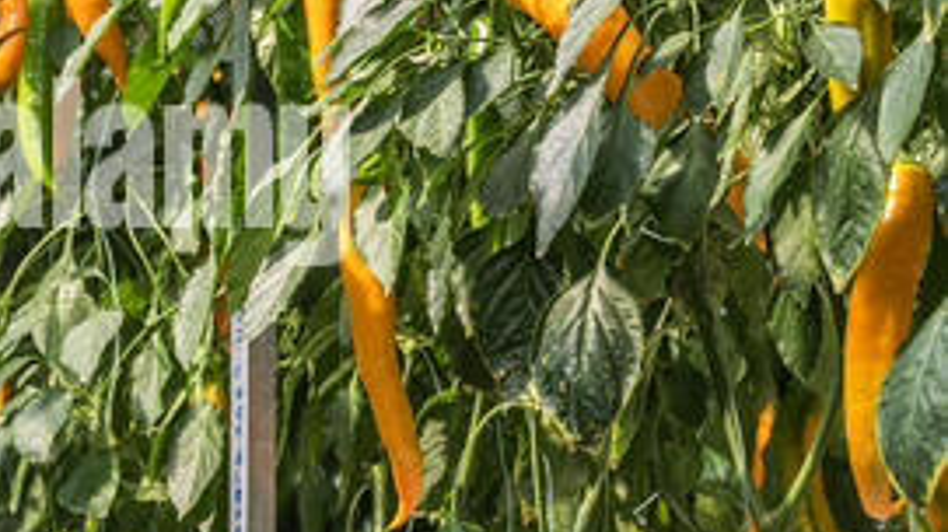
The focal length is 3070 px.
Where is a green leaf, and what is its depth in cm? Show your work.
Pixel: (848, 194)
Opposite edges: (841, 285), (858, 106)
Apparent size = √((858 - 841)² + (285 - 106)²) = 180 px
Real size ≈ 7.1 cm
Depth = focal length × real size / apparent size = 3070 × 7.1 / 180 = 121.1 cm
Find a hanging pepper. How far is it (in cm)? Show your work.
Pixel: (883, 323)
Opposite edges: (862, 505), (907, 166)
Apparent size = √((907 - 862)² + (505 - 166)²) = 342 px
Real size ≈ 13.6 cm
Depth = focal length × real size / apparent size = 3070 × 13.6 / 342 = 122.1 cm
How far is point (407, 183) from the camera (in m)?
1.37
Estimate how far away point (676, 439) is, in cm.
147.3
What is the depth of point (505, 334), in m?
1.32
